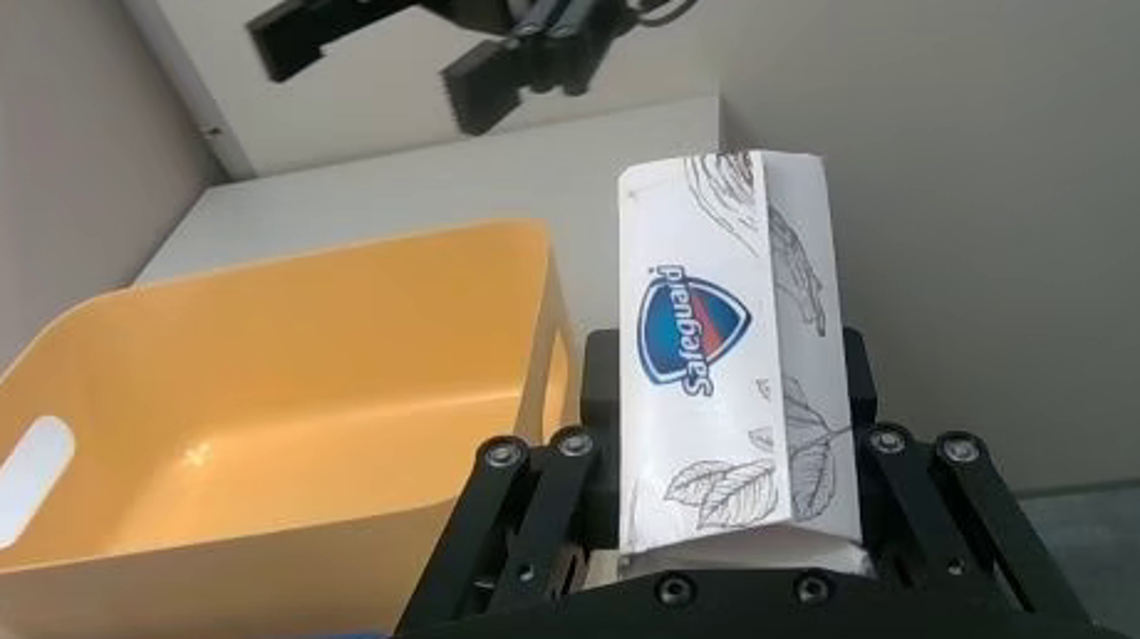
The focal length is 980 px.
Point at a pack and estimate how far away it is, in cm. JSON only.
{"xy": [714, 382], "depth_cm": 14.5}
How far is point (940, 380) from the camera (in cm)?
106.9
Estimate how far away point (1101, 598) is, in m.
1.143
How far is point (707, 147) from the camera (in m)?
0.809
